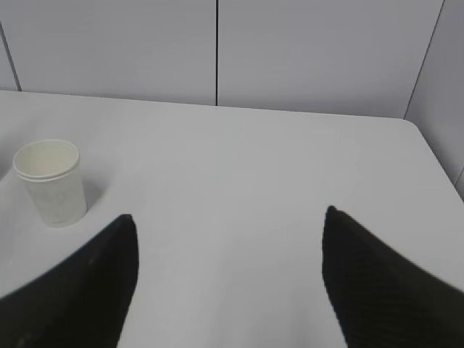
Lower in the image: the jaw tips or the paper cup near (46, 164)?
The jaw tips are lower in the image.
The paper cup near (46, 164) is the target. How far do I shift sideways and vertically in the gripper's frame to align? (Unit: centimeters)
Go 22.4 cm left and 11.6 cm down.
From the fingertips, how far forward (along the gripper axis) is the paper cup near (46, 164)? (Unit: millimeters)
I'd say 310 mm.
